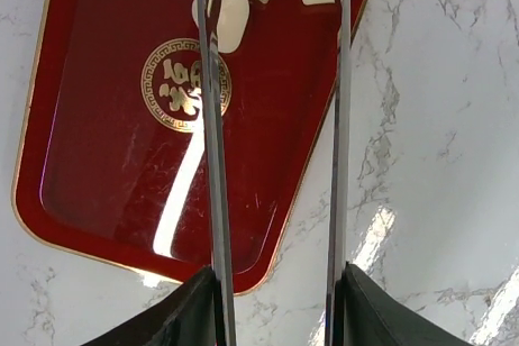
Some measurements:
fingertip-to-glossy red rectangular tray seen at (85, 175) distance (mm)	190
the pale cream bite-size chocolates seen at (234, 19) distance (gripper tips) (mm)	165
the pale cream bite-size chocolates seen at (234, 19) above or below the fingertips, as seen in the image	above
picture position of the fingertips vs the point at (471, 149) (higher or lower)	lower
